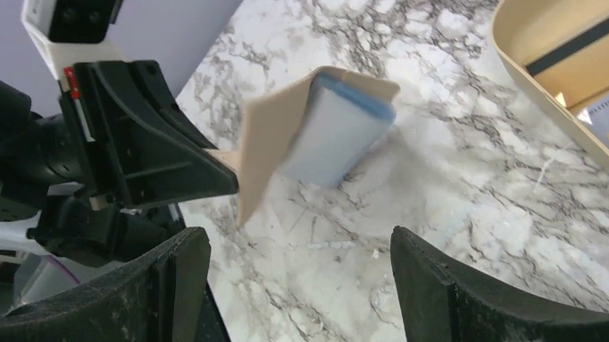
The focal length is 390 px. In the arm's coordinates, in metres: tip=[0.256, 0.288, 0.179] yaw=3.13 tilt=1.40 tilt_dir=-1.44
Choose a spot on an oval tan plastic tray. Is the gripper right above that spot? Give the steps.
Oval tan plastic tray: pixel (559, 2)
Going straight down, the gripper lands at: (453, 300)
Error right in the image ~ 0.119 m
Error up in the image ~ 0.191 m
Image right, in the arm's axes = (cos(yaw), sin(yaw)) = (cos(3.13), sin(3.13)) = (-1.000, 0.012)
Image up, in the arm's axes = (-sin(yaw), cos(yaw)) = (-0.012, -1.000)
Move = error right * image right + error up * image up = 0.119 * (-1.000, 0.012) + 0.191 * (-0.012, -1.000) = (-0.121, -0.190) m
Goal = tip + move = (0.256, 0.288) + (-0.121, -0.190) = (0.135, 0.098) m
Length of the move = sqrt((-0.121)**2 + (-0.190)**2) = 0.225 m
Lined up (within 0.02 m)? 0.225 >= 0.02, so no
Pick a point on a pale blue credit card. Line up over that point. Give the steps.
Pale blue credit card: pixel (349, 117)
Going straight down, the gripper lands at: (453, 300)
Error right in the image ~ -0.020 m
Error up in the image ~ 0.112 m
Image right, in the arm's axes = (cos(yaw), sin(yaw)) = (cos(3.13), sin(3.13)) = (-1.000, 0.012)
Image up, in the arm's axes = (-sin(yaw), cos(yaw)) = (-0.012, -1.000)
Move = error right * image right + error up * image up = -0.020 * (-1.000, 0.012) + 0.112 * (-0.012, -1.000) = (0.019, -0.112) m
Goal = tip + move = (0.256, 0.288) + (0.019, -0.112) = (0.275, 0.176) m
Length of the move = sqrt(0.019**2 + (-0.112)**2) = 0.114 m
Lined up before moving (within 0.02 m)? 0.114 >= 0.02, so no
